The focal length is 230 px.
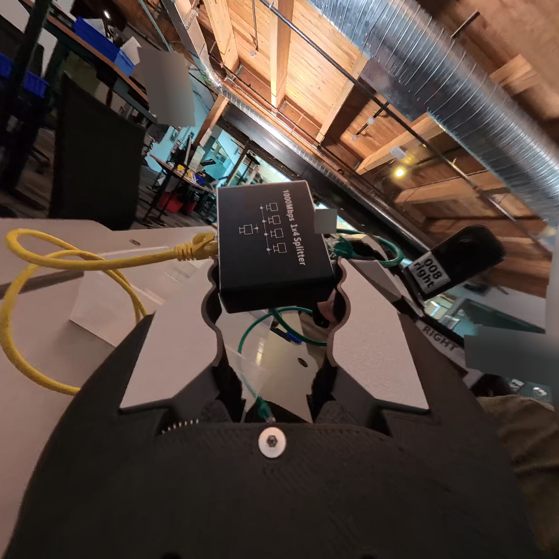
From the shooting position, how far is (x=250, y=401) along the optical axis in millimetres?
344

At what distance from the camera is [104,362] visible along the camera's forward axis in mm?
72

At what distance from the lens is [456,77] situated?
181.4 centimetres

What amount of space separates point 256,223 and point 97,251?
0.546m

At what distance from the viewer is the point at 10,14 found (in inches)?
122.37

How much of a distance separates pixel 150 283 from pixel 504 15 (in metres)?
2.628

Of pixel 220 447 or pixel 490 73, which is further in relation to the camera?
pixel 490 73

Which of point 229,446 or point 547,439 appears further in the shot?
point 547,439

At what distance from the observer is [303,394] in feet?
1.742

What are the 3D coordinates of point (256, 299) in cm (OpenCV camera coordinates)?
(-1.3, 1.1, 12.8)

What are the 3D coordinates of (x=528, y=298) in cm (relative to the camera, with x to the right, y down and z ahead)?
(481.1, 36.8, 453.0)

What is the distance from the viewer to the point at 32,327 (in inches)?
11.39

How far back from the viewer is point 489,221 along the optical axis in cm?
413.1

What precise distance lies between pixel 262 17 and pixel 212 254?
5471 mm

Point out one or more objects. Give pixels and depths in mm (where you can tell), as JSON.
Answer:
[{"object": "yellow ethernet cord", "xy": [90, 263]}, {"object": "black switch", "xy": [269, 244], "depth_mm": 135}]

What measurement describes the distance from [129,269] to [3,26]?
3.449 metres

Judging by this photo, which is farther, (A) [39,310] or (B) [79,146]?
(B) [79,146]

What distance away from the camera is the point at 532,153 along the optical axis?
1.983m
